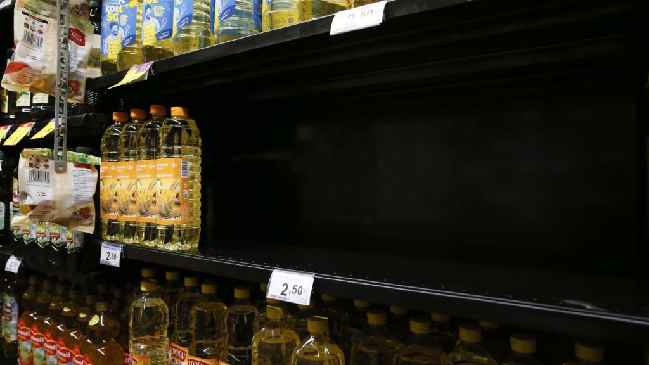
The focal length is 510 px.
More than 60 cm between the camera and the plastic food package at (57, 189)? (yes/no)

Yes

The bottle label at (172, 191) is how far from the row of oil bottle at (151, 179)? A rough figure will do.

Approx. 7 cm

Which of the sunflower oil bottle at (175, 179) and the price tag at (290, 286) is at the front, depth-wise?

The price tag

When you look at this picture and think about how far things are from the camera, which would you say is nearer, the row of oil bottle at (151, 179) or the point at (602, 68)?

The point at (602, 68)

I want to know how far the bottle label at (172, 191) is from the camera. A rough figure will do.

Approx. 96 cm

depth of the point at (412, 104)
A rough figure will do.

Approx. 99 cm

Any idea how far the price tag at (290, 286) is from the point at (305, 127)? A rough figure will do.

Approx. 47 cm

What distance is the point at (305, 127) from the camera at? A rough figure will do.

Approx. 114 cm

